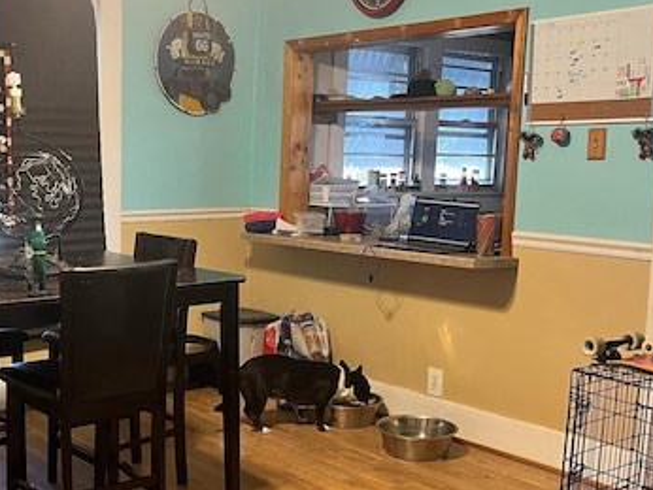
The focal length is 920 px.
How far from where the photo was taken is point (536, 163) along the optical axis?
3.89 metres

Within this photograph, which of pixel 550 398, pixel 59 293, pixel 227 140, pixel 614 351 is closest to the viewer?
pixel 59 293

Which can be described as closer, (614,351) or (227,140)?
(614,351)

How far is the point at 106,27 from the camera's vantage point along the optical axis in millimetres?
4486

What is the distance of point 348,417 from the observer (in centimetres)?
425

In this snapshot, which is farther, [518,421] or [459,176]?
[459,176]

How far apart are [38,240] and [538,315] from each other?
6.85 feet

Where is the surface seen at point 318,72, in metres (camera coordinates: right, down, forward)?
(-0.05, -0.92, 4.96)

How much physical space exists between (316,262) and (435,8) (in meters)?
1.42

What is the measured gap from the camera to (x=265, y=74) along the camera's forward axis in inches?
200

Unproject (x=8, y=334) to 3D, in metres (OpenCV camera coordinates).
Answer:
(-1.25, 0.35, 3.50)

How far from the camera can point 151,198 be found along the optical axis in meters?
4.74

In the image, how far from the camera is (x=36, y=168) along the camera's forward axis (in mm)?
3875

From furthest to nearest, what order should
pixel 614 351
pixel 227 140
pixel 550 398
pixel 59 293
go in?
pixel 227 140
pixel 550 398
pixel 614 351
pixel 59 293

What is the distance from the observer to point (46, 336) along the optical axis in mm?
2802

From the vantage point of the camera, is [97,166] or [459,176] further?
[459,176]

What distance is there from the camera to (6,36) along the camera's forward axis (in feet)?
13.6

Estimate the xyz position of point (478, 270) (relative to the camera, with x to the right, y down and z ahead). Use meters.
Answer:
(0.65, 0.11, 4.05)

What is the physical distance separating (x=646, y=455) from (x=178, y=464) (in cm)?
173

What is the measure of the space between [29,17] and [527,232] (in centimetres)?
245

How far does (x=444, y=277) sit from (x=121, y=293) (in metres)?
2.01

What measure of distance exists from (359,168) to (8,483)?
2.97m

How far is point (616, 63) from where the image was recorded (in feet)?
11.8
